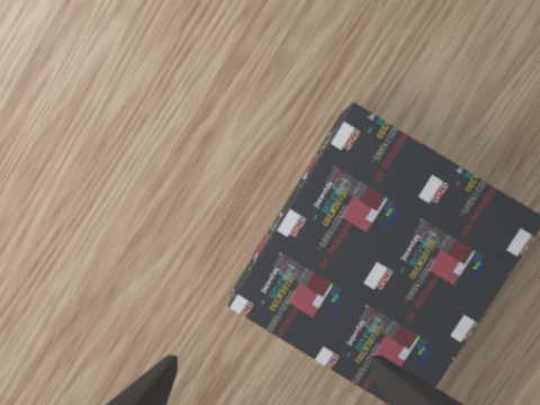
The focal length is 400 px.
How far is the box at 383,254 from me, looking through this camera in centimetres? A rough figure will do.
23
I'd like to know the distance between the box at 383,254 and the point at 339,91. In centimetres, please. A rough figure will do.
11
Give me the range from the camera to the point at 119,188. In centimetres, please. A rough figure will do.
25
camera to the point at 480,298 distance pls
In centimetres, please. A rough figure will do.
23
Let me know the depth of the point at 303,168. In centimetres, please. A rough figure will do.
26
